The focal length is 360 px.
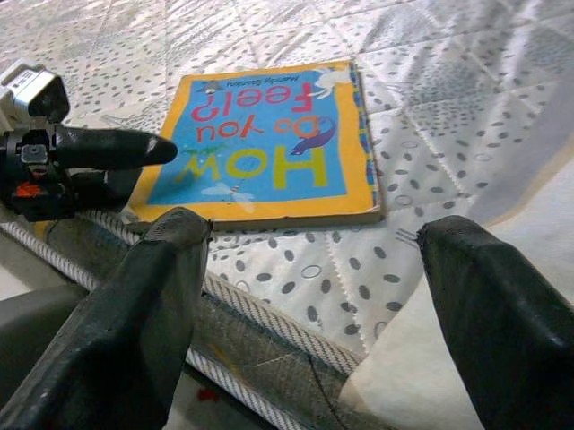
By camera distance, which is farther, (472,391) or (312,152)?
(312,152)

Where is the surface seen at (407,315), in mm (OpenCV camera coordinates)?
(50, 44, 154)

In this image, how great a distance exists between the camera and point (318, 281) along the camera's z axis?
209 millimetres

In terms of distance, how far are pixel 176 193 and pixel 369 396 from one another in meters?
0.184

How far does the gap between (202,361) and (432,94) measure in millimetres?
282

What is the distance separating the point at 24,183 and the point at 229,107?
16.9 centimetres

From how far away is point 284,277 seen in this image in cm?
21.4

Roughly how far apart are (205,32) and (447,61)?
29.3 cm

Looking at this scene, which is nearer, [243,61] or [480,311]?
[480,311]

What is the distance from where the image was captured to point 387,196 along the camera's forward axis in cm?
24.6

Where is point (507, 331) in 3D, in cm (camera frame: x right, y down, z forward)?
(3.8, 2.1, 6.4)

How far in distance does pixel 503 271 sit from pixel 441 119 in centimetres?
25.4

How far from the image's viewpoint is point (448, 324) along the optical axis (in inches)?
3.40

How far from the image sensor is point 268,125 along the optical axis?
30.2 cm

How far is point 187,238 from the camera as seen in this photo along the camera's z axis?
0.274 feet

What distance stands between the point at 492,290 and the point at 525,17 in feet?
1.449

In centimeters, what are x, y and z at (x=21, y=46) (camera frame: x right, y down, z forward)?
(-39.5, -24.4, 53.7)

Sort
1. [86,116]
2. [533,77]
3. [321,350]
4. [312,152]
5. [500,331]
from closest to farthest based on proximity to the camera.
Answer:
[500,331] → [321,350] → [312,152] → [533,77] → [86,116]

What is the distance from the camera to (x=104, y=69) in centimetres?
43.3

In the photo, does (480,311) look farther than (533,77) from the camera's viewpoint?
No

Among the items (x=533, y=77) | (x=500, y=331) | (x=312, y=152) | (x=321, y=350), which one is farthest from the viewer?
(x=533, y=77)

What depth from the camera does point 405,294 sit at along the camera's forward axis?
198 millimetres

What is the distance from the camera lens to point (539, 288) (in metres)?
0.064
